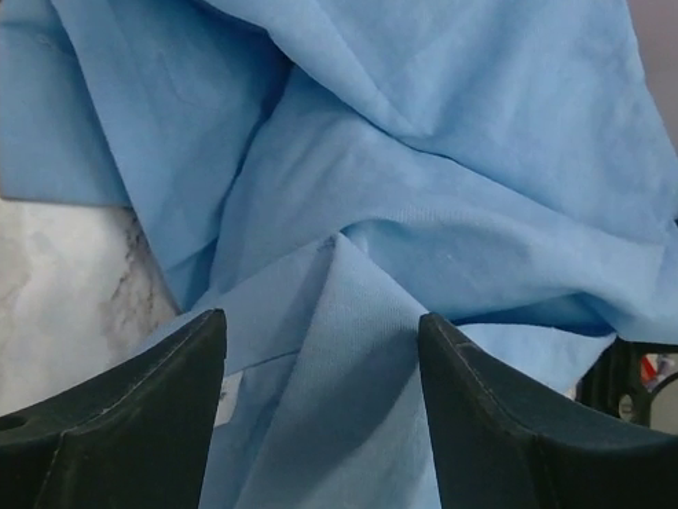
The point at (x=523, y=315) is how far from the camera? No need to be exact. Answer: About 19 cm
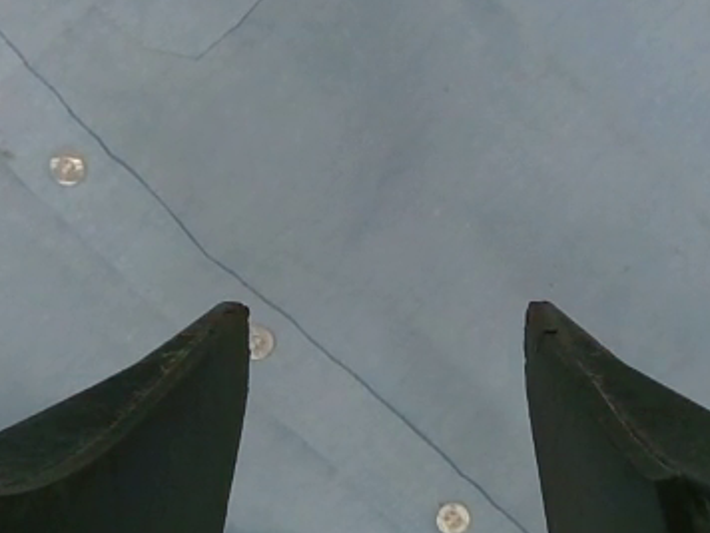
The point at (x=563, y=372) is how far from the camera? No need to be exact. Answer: About 11 cm
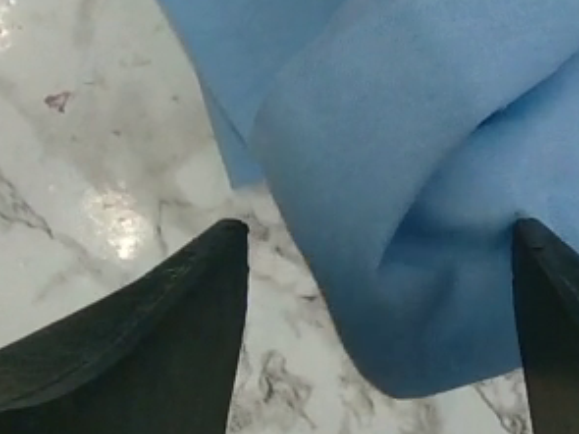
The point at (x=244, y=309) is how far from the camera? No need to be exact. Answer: About 15 cm
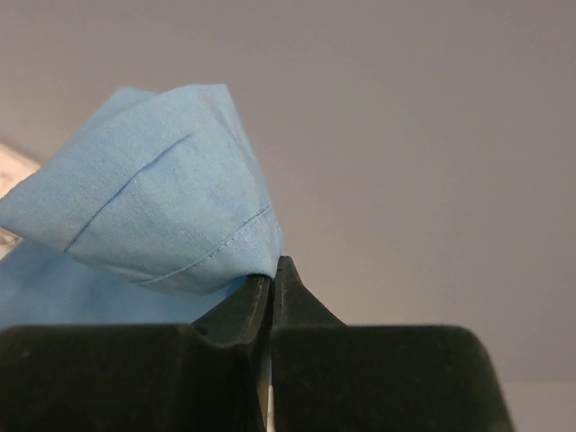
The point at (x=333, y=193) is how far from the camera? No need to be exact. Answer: About 31 cm
